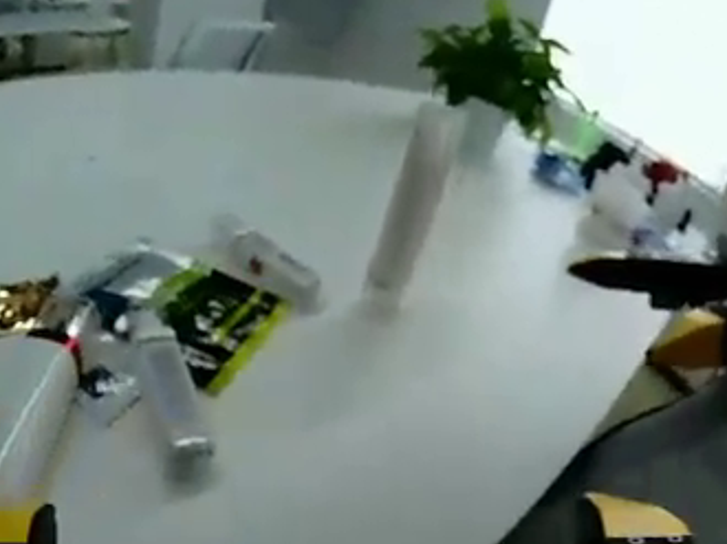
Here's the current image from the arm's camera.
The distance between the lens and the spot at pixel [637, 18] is 177.8 cm.
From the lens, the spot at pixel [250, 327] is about 34.8 cm away.
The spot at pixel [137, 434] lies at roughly 24.0 cm from the camera.
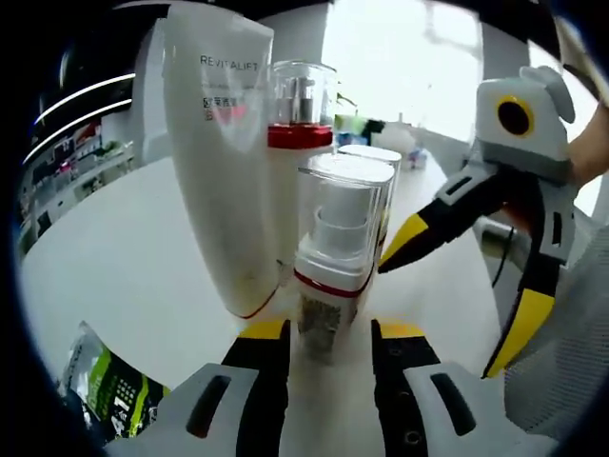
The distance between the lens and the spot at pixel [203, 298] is 14.9 cm.
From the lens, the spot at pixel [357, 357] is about 12.2 cm away.
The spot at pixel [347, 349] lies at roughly 12.7 cm from the camera.
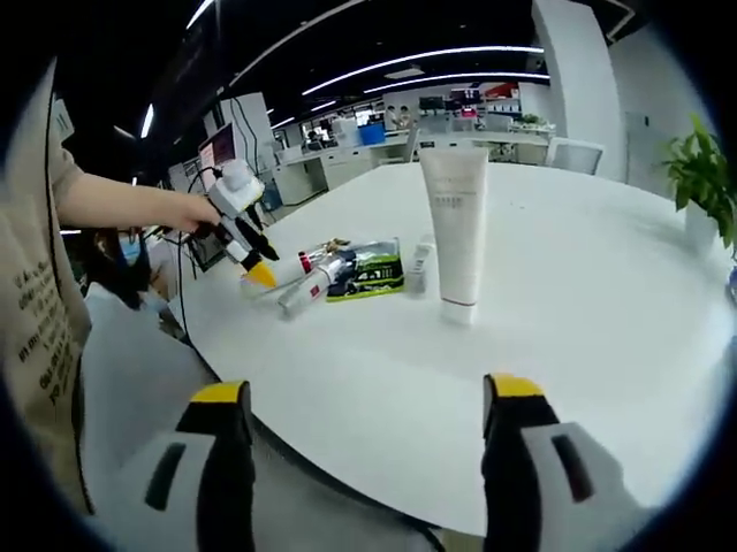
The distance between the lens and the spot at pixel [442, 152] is 17.4 cm.
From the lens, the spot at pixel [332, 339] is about 28.4 cm away.
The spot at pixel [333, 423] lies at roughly 19.2 cm from the camera.
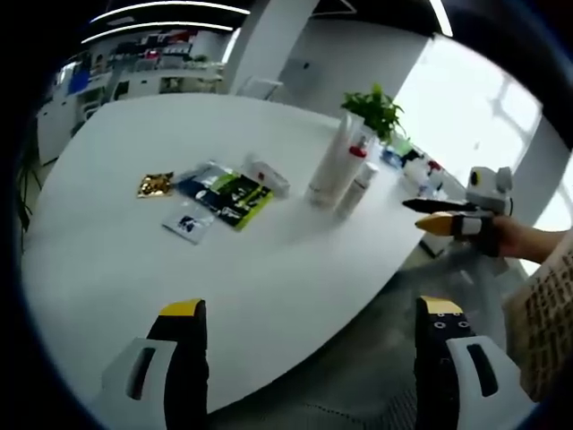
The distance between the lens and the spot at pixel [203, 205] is 26.0 cm.
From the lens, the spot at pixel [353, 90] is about 220.8 cm away.
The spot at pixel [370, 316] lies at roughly 23.5 cm from the camera.
